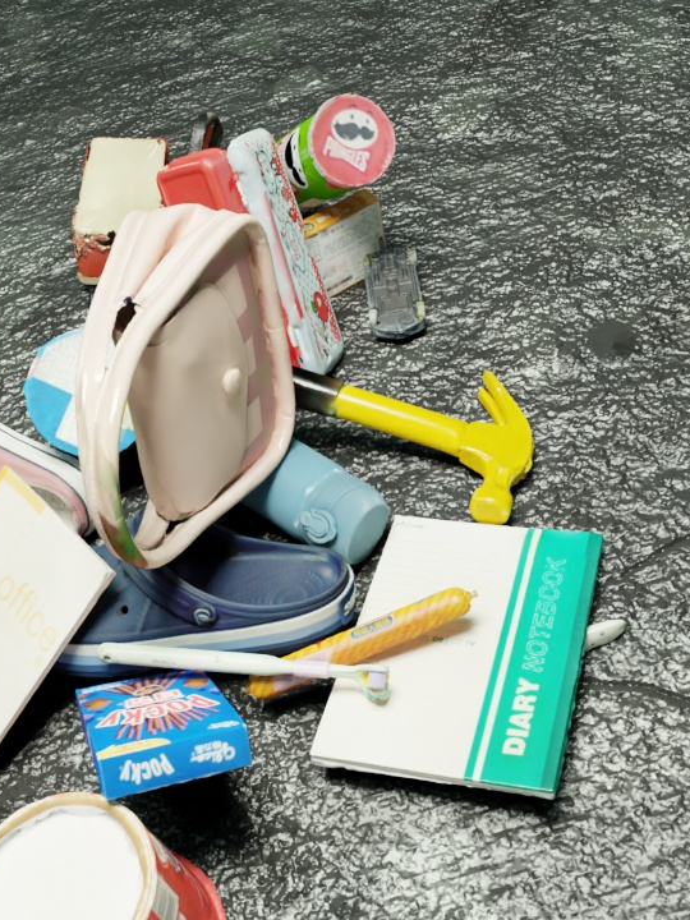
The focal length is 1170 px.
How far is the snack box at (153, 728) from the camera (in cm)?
71.2
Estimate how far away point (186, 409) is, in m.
0.693
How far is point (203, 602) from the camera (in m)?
0.750
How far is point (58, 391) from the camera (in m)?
0.881
